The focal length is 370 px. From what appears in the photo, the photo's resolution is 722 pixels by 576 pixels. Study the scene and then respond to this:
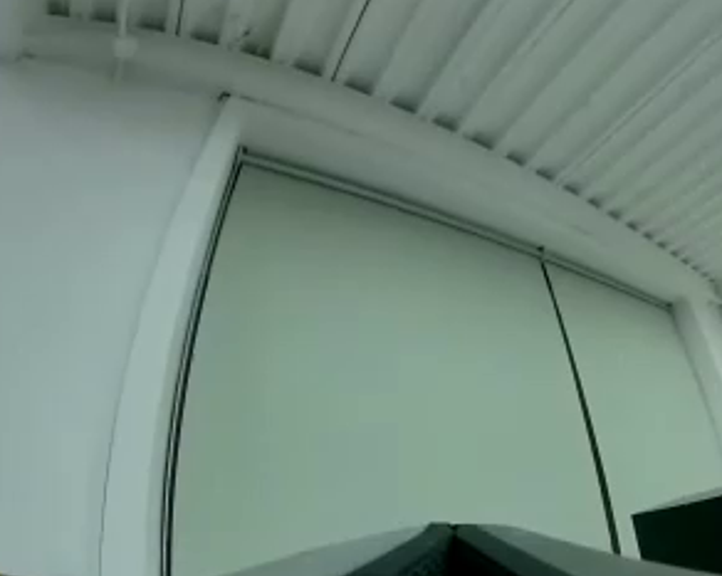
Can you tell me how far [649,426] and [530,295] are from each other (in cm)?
110.7

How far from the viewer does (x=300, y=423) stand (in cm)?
110.1

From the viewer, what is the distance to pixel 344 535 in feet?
3.084

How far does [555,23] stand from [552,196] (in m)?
0.984

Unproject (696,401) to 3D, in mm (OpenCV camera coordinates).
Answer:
(2526, 801, 2032)

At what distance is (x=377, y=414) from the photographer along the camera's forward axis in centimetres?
120.5

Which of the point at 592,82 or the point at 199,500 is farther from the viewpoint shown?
the point at 592,82

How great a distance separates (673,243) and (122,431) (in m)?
3.605

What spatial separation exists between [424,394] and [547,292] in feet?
3.714

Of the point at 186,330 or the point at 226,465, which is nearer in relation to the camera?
the point at 226,465

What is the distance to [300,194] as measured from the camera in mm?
1663

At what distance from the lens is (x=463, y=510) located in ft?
3.578

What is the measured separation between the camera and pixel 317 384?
47.07 inches

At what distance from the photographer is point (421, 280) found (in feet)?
5.365

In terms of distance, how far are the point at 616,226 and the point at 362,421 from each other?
231.4 cm

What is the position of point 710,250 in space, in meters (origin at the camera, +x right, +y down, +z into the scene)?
(3.071, -0.465, 2.470)

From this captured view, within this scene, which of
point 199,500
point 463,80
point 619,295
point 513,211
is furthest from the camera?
point 619,295

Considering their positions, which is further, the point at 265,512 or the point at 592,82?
the point at 592,82

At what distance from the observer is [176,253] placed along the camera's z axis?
105.5 cm

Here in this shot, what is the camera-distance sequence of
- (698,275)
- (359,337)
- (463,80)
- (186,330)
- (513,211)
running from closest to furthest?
1. (186,330)
2. (359,337)
3. (463,80)
4. (513,211)
5. (698,275)

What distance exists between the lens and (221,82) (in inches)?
59.35

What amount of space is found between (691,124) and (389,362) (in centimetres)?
221.3

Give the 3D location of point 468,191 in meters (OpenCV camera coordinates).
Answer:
(0.534, -0.506, 1.856)
